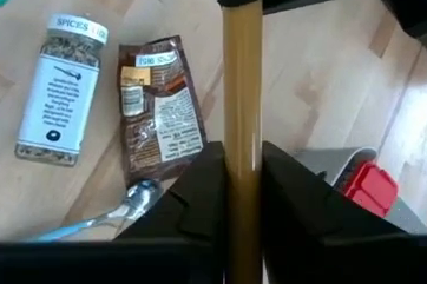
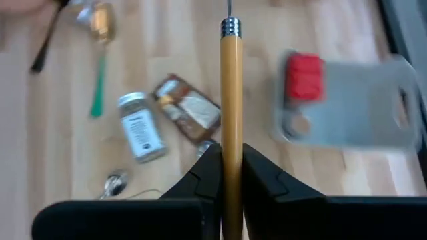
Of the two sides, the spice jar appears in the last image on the left.
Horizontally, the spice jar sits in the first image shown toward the left.
